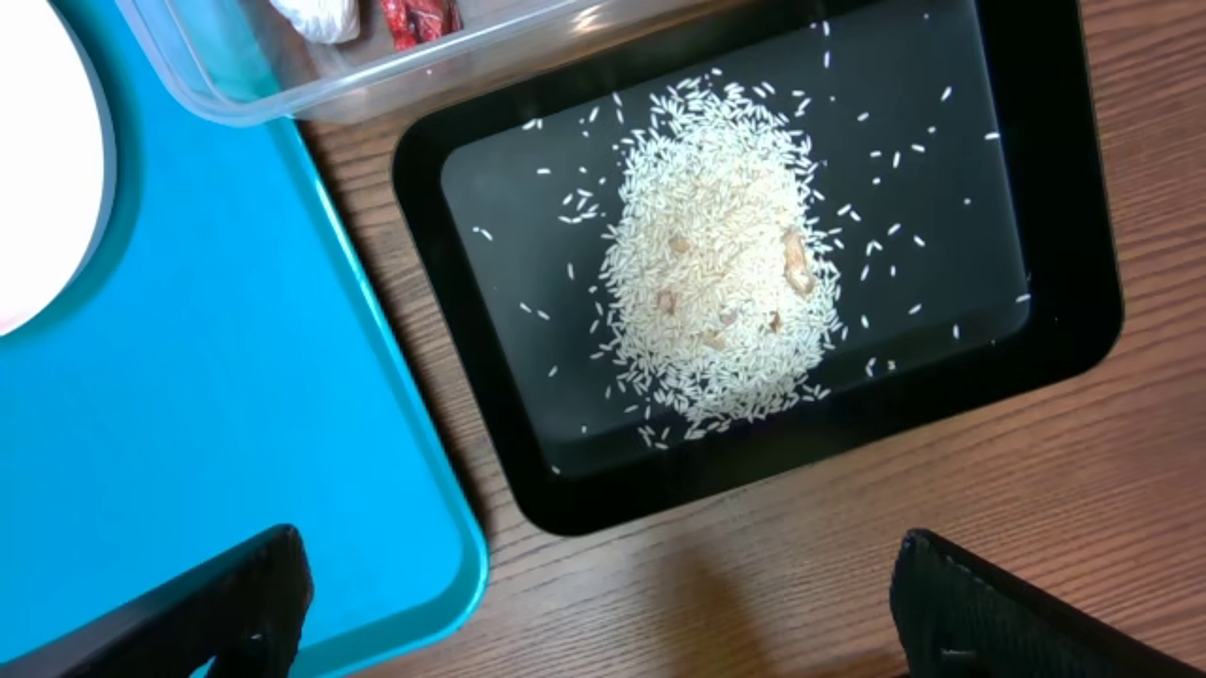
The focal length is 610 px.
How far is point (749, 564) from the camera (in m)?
0.314
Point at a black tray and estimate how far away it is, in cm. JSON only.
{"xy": [1010, 225], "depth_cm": 28.4}
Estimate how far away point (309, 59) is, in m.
0.260
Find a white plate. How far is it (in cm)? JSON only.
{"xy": [57, 129], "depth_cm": 25.9}
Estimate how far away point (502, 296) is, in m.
0.283
